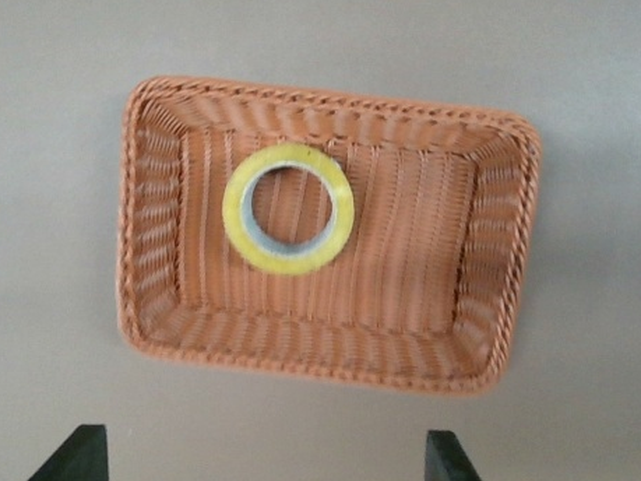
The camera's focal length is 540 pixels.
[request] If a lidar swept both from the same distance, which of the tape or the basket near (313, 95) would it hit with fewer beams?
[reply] The tape
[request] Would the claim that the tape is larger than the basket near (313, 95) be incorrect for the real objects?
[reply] Yes
